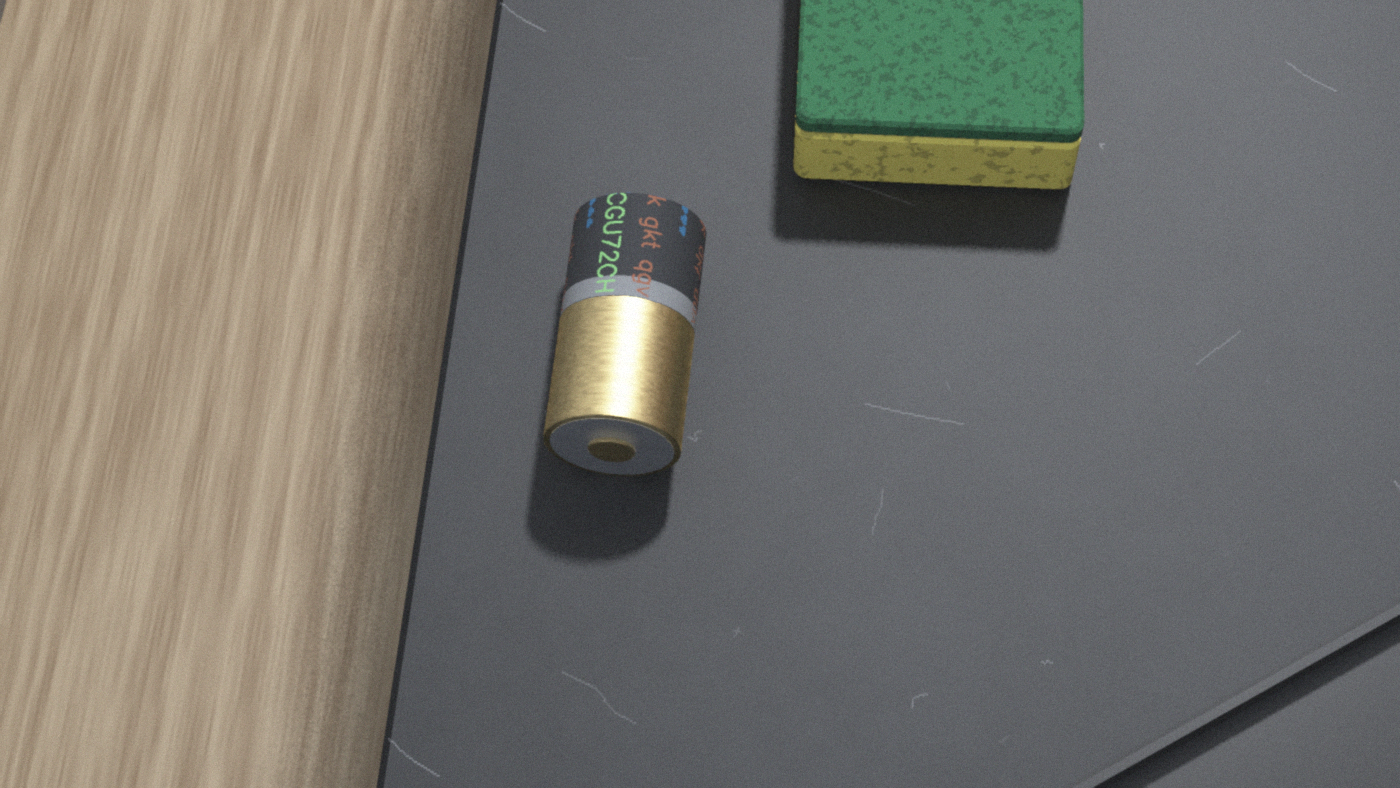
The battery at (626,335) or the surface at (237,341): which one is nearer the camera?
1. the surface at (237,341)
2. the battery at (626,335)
2.
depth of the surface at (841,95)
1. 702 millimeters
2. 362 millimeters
1.
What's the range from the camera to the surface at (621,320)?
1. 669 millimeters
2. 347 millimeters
1.
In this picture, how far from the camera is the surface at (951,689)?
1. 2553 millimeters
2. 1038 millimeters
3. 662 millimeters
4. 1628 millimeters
3.
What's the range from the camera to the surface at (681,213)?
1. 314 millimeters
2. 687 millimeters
2.
